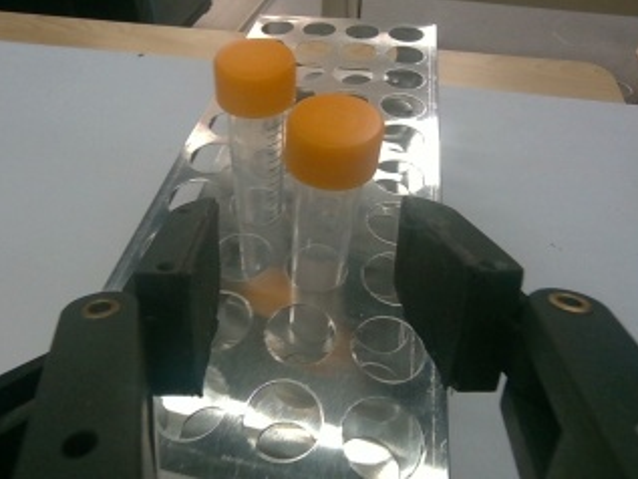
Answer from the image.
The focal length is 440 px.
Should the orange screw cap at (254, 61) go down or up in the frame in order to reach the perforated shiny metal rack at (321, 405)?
down

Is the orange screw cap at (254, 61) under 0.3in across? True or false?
false

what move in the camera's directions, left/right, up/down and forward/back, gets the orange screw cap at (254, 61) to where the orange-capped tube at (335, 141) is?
right by 0.6in, down by 1.0in, back by 1.2in

